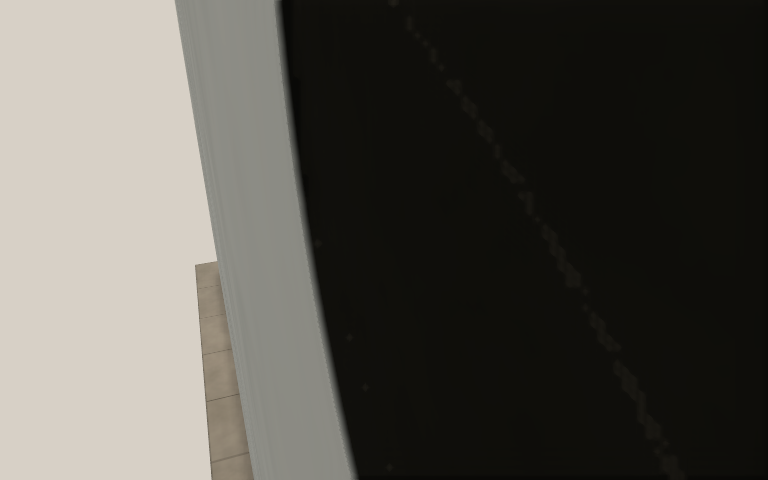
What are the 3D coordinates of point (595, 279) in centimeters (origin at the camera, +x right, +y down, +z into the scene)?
(5.0, 0.9, 12.6)

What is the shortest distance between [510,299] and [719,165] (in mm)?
82

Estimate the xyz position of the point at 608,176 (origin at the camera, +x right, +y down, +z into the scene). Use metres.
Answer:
(0.049, -0.014, 0.116)

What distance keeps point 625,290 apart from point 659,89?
4.3 centimetres

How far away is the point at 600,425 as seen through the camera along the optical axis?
13.2cm

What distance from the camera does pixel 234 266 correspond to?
0.107m

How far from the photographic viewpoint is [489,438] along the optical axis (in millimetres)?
194

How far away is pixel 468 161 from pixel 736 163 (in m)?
0.094

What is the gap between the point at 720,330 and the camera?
0.315 feet

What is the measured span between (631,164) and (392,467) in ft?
0.910

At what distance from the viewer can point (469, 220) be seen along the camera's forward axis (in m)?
0.182

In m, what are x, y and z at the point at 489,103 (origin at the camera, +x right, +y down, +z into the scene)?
(0.031, -0.040, 0.158)

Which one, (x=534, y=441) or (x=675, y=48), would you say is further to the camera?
(x=534, y=441)

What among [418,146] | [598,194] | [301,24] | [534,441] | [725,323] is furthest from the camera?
[301,24]

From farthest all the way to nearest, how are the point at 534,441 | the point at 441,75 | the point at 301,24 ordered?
the point at 301,24 → the point at 441,75 → the point at 534,441

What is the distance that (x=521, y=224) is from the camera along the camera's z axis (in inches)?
5.98

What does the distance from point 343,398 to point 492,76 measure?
35.7 cm

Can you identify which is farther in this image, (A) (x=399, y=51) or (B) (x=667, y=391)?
(A) (x=399, y=51)

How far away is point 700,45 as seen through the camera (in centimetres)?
9.1

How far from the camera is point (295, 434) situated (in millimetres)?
36

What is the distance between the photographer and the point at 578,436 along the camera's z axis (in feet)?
0.465

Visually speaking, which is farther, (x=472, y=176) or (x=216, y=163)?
(x=472, y=176)

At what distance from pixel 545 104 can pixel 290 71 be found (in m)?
0.354
